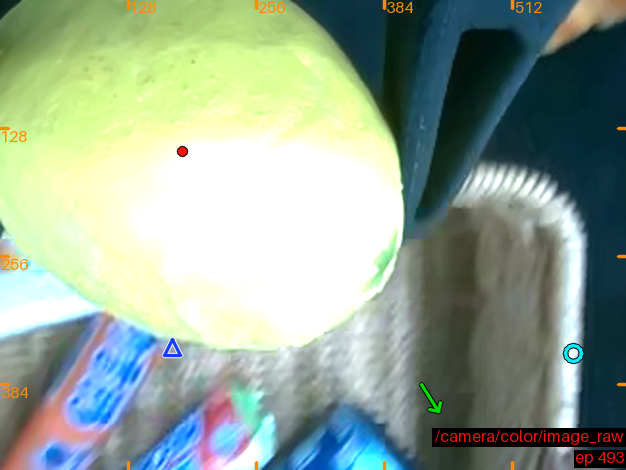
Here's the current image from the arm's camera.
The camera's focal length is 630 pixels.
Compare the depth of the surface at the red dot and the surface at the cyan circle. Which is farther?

The surface at the cyan circle

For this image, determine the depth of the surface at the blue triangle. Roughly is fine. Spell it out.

Twenty-five centimetres

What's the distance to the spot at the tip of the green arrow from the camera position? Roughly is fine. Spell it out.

Twenty-seven centimetres

